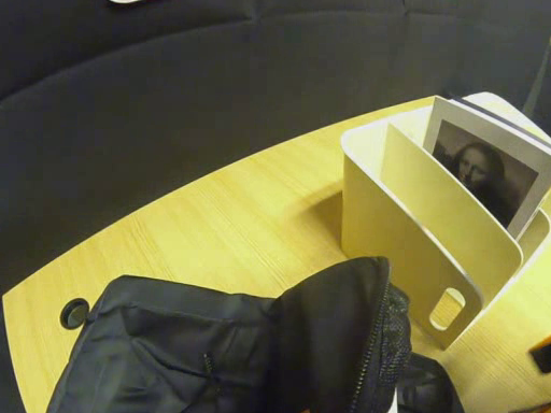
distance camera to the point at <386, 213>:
34.5 cm.
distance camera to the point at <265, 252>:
50.0 cm.
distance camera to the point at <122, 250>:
54.0 cm.
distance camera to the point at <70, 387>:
26.7 cm.
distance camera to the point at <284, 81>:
57.6 cm.
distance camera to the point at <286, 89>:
59.4 cm.
